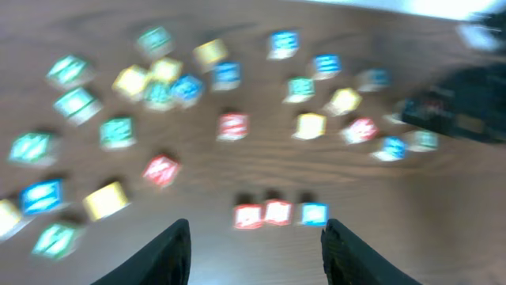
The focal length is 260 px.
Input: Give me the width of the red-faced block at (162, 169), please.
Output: Looks like 3.7 centimeters.
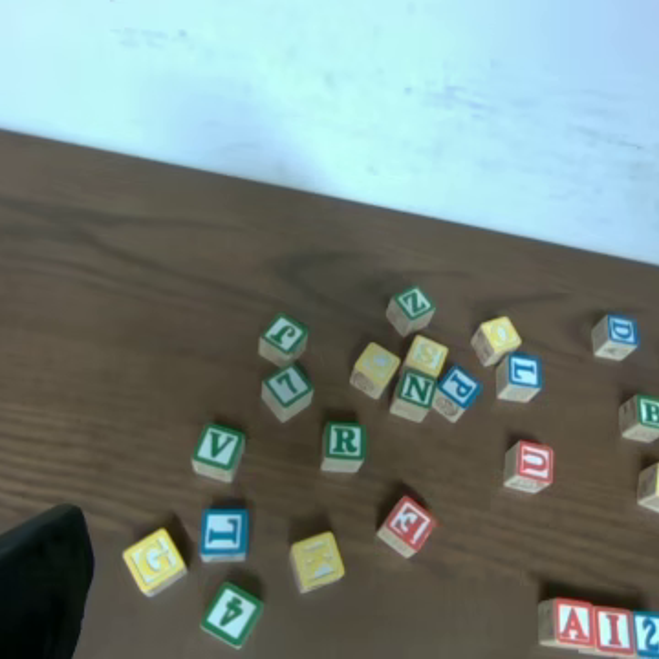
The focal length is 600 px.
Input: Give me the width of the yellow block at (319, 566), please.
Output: Looks like 3.3 centimeters.
